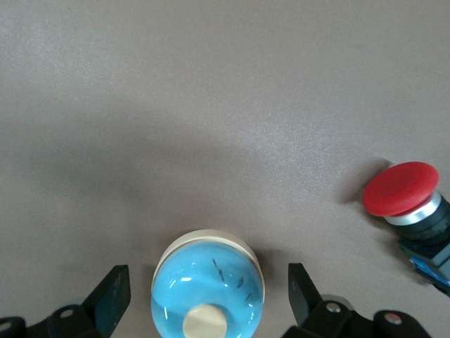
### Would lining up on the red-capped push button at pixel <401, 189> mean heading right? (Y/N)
Y

